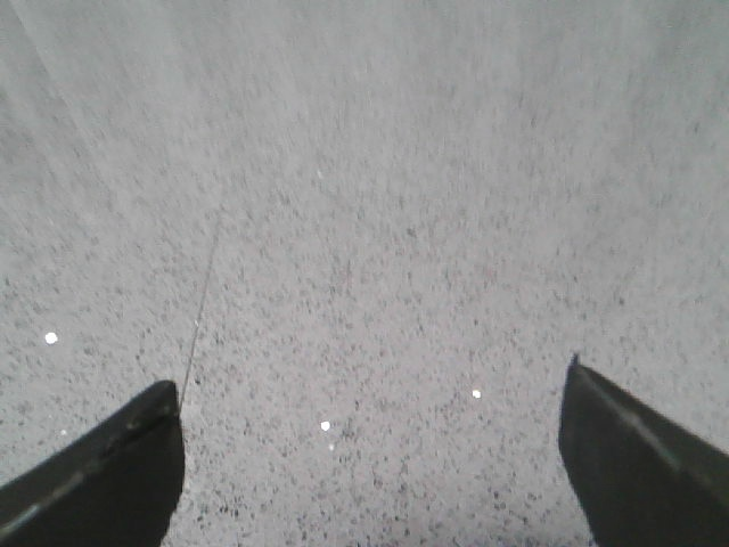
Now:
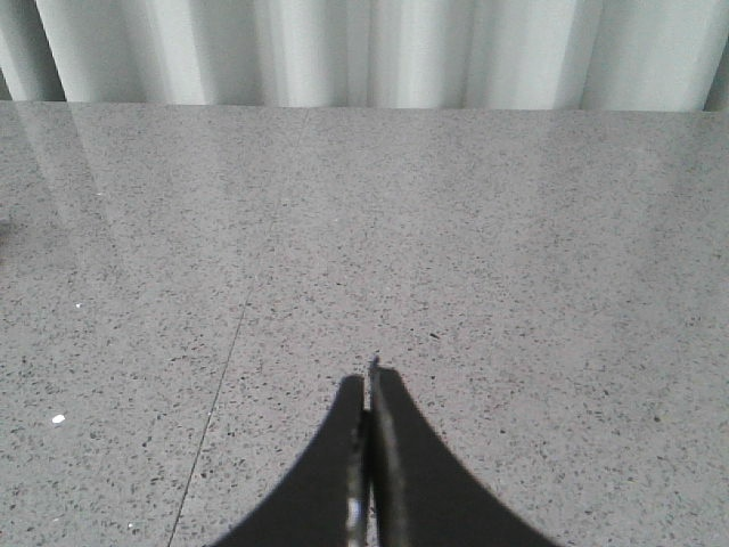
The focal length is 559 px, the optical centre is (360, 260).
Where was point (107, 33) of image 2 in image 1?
out of view
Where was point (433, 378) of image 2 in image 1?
[409, 276]
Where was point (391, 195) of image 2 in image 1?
[363, 79]
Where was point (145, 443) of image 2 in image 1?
[138, 356]
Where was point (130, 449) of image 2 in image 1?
[125, 363]
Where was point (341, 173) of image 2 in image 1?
[308, 57]
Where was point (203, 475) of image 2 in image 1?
[197, 382]
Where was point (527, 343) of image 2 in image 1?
[502, 233]
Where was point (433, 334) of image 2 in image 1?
[409, 229]
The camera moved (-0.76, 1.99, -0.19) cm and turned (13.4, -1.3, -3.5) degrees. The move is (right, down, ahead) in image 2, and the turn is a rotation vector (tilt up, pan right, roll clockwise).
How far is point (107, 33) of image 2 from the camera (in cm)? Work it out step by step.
Match in image 1: out of view, so can't triangulate
Estimated depth ≈ 61.7 cm
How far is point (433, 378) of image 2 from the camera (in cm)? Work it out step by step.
Match in image 1: (409, 276)
Lens distortion: small
Without the rotation = (409, 276) rotated by (-13.4, 1.3, 3.5) degrees = (419, 414)
Parallax in y = 414 − 378 = 36 px
Pixels from centre = 414 − 260 = 154 px
Depth = (focal length × move down − pixels from centre × move ahead) / parallax = (559 × 1.99 − 154 × (-0.19)) / 36 = (1112.41 − (-29.26)) / 36 = 1141.67 / 36 = 31.7 cm
